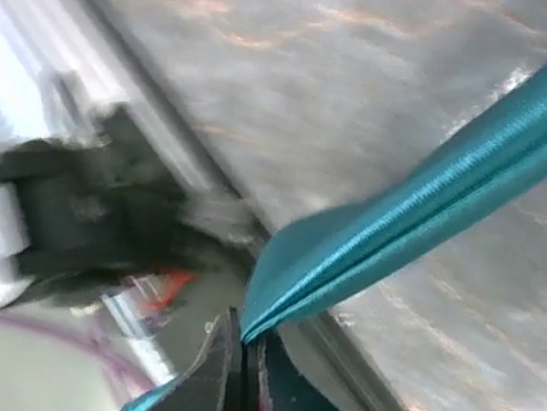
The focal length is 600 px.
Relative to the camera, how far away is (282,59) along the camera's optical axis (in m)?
0.383

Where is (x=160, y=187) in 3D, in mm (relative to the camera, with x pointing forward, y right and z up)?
(412, -78, 12)

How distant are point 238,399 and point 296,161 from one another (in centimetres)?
28.7

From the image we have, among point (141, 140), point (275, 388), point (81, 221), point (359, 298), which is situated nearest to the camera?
point (275, 388)

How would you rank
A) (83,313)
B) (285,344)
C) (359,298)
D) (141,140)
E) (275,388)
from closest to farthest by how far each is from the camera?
(275,388) < (359,298) < (285,344) < (141,140) < (83,313)

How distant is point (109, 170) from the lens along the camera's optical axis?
0.436m

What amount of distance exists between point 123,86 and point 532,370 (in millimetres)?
336

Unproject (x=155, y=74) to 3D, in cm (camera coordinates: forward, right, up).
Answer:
(43.7, -8.5, 9.4)

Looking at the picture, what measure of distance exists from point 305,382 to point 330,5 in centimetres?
30.3

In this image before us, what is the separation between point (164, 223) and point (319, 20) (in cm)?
15.7

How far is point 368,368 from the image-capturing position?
35.5 cm

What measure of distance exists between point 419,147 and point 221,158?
0.443ft

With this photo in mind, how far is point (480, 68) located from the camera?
0.322 metres

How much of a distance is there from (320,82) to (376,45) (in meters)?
0.039

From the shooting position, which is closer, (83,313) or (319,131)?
(319,131)

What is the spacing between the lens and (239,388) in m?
0.103

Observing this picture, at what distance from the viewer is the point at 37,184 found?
30.9 centimetres

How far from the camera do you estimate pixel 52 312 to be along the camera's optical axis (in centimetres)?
49.8

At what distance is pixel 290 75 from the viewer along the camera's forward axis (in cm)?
38.1

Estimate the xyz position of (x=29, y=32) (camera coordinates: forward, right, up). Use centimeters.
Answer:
(50.9, -20.5, 14.5)

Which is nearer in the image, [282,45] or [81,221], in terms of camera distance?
[81,221]

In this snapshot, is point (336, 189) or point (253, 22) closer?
point (336, 189)

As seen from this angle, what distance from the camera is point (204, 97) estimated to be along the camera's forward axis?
415mm
